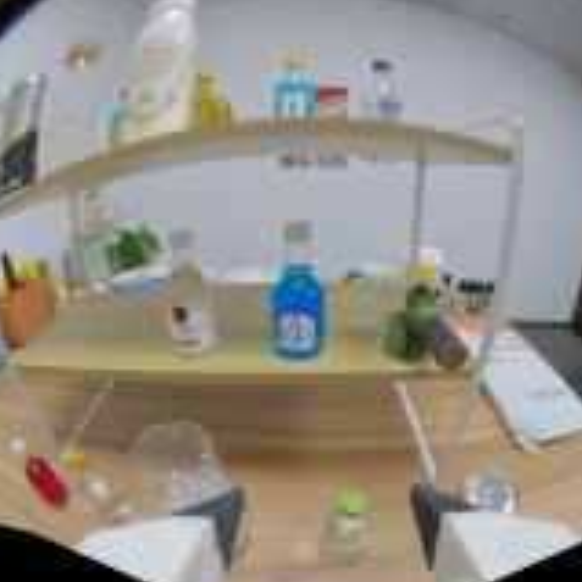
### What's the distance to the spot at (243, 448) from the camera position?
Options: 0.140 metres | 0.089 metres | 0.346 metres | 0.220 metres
0.346 metres

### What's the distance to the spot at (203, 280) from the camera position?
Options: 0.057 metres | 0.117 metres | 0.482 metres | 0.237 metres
0.237 metres

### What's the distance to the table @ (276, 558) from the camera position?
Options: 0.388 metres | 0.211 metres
0.211 metres

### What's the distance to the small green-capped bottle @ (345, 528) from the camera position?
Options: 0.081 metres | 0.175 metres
0.175 metres

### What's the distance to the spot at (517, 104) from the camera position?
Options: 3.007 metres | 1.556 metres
1.556 metres

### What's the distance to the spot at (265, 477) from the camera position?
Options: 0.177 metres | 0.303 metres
0.303 metres

